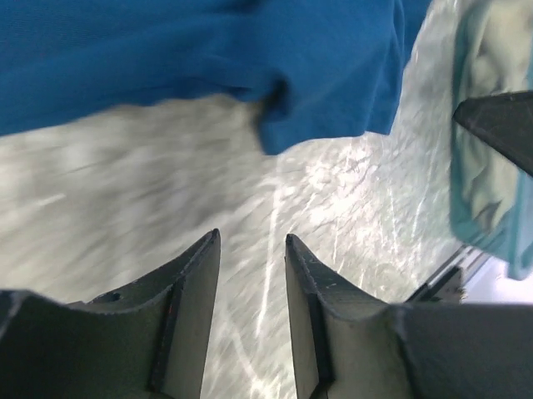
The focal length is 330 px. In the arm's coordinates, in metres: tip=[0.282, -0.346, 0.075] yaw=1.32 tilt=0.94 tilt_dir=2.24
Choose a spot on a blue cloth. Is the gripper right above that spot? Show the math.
Blue cloth: at (326, 61)
Where the gripper would land: (189, 215)
Error right in the image ≈ 0.047 m
Error up in the image ≈ 0.084 m
Image right, in the arm's axes = (cos(yaw), sin(yaw)) = (cos(1.32), sin(1.32)) = (0.248, 0.969)
Image up, in the arm's axes = (-sin(yaw), cos(yaw)) = (-0.969, 0.248)
Move = error right × image right + error up × image up = 0.047 × (0.248, 0.969) + 0.084 × (-0.969, 0.248) = (-0.070, 0.066) m
Target = tip + move = (0.282, -0.346) + (-0.070, 0.066) = (0.212, -0.280) m
Distance to move = √((-0.070)² + 0.066²) = 0.096 m
Lined up (within 0.02 m)? 0.096 ≥ 0.02, so no
